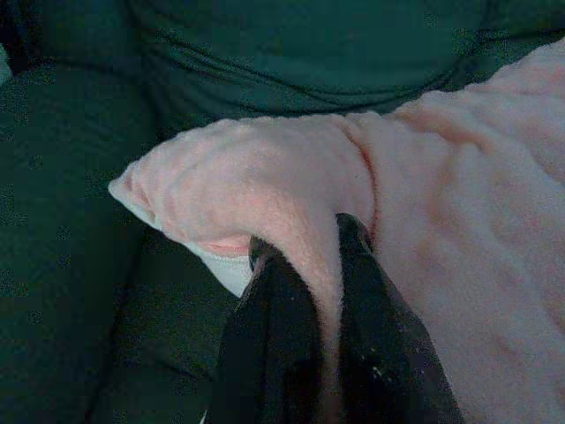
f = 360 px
- What's the straight distance from pixel [260, 187] over to pixel [140, 373]?
A. 32.5 centimeters
B. 20.8 centimeters
- A.
- Estimate the camera's range to pixel [177, 188].
A. 2.7 centimeters
B. 5.7 centimeters
C. 12.2 centimeters
D. 1.2 centimeters
- C.
- depth of pixel [405, 324]
A. 9.6 centimeters
B. 15.0 centimeters
C. 6.1 centimeters
D. 23.6 centimeters
- C.
- Say the depth of pixel [297, 50].
A. 21.6 centimeters
B. 90.7 centimeters
C. 186.2 centimeters
D. 44.2 centimeters
- D.
- Pixel [260, 187] — depth?
A. 7.9 centimeters
B. 19.7 centimeters
C. 5.0 centimeters
D. 12.5 centimeters
- A.
